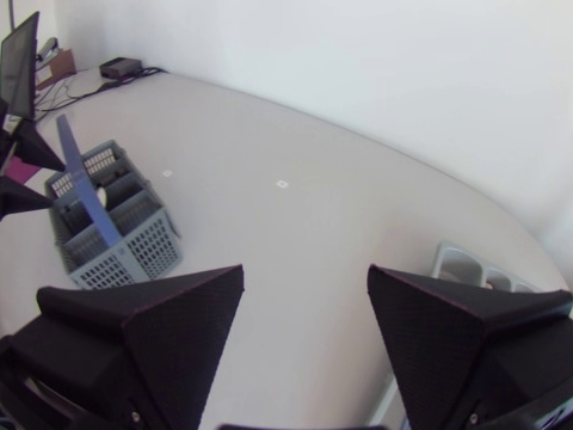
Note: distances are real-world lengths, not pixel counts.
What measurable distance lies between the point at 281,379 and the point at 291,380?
0.042 feet

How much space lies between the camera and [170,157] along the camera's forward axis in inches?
21.36

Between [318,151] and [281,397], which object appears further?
[318,151]

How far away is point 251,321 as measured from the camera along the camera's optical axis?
0.334 meters

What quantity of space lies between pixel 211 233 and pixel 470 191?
0.568 meters

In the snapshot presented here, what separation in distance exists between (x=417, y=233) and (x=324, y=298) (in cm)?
21.4

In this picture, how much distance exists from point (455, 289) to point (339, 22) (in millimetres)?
626

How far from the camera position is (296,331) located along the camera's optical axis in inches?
12.91

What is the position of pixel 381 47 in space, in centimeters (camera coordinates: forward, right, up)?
(48.0, 20.0, 36.4)

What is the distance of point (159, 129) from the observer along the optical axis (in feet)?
2.013

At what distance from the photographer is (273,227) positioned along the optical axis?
438mm

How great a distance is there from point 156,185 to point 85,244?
0.770ft

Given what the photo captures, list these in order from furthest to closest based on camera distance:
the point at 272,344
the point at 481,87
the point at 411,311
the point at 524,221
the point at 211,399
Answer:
the point at 524,221
the point at 481,87
the point at 272,344
the point at 211,399
the point at 411,311

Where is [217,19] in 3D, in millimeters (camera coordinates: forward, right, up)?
(638, -219, 575)

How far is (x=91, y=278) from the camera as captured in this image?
248 millimetres

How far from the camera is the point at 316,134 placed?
62.8 centimetres

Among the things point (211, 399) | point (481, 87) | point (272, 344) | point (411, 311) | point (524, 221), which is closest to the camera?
point (411, 311)

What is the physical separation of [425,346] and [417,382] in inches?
0.56

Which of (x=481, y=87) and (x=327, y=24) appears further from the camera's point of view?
(x=327, y=24)

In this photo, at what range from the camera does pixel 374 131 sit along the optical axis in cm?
62.9

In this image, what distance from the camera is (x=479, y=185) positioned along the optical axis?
542 mm

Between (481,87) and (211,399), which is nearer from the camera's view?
(211,399)

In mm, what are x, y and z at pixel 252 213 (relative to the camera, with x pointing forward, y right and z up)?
(455, -57, 3)
